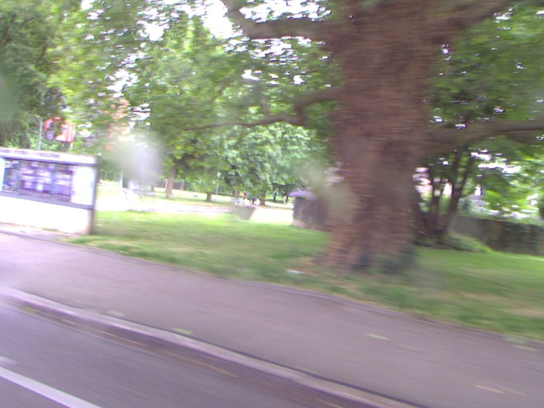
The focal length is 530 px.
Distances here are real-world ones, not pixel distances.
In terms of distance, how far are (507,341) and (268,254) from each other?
5954mm

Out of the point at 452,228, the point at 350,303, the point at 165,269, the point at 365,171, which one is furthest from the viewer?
the point at 452,228

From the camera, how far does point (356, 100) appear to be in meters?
8.11

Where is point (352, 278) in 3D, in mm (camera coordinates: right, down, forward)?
(1317, 1171, 8675)

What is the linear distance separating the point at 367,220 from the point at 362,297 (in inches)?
73.4

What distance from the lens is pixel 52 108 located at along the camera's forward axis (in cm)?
2351

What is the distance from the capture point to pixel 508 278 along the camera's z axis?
12713 millimetres

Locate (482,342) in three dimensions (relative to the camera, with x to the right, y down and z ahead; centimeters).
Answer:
(250, 158, 630)

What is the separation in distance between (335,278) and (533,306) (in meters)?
3.10

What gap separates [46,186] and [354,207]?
25.3 feet

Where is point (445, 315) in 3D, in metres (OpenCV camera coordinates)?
(2.36, 1.46, 7.23)

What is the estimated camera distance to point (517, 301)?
8.58 m

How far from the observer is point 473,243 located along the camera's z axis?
72.3ft

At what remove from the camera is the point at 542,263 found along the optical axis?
60.1ft

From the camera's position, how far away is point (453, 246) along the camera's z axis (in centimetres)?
2169

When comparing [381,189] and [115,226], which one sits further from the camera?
[115,226]

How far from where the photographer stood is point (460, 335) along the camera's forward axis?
662 centimetres

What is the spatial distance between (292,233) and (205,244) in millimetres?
9413

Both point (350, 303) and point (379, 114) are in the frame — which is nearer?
point (350, 303)

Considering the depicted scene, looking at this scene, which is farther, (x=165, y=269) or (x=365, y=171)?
(x=165, y=269)

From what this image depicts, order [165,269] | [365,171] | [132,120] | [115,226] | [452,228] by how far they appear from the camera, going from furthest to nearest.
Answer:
1. [452,228]
2. [132,120]
3. [115,226]
4. [165,269]
5. [365,171]

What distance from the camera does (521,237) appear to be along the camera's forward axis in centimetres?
2284

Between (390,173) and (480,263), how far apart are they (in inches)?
358
